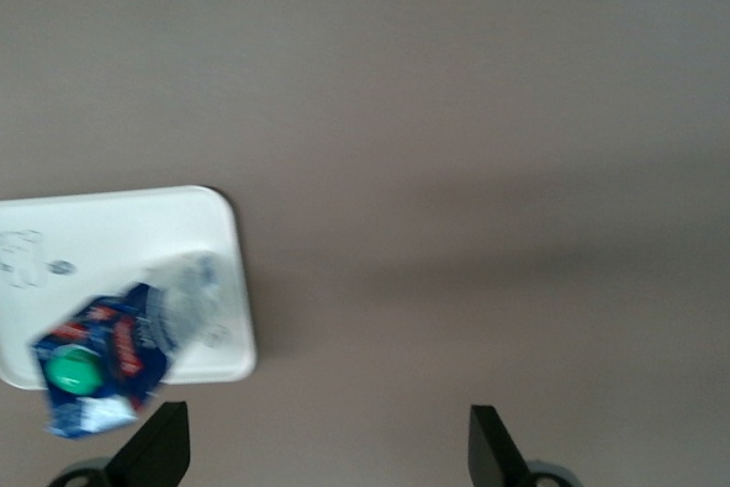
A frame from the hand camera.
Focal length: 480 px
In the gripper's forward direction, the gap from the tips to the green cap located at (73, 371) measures 6.4 inches.
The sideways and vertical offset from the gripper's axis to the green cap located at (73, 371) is 7.5 inches to the left and 1.9 inches down.
